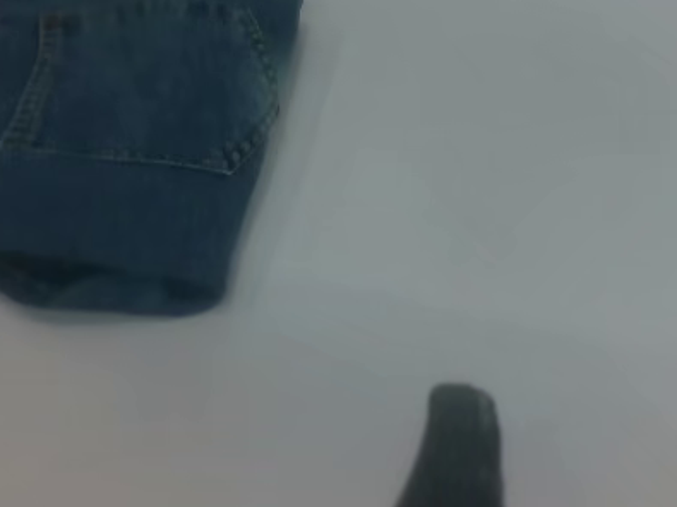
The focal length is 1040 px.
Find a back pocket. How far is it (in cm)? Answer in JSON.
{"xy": [153, 83], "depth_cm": 52.8}
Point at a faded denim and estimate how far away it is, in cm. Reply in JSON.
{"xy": [57, 100], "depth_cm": 51.1}
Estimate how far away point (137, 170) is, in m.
0.492
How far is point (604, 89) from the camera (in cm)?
60.4
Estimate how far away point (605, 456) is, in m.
0.454
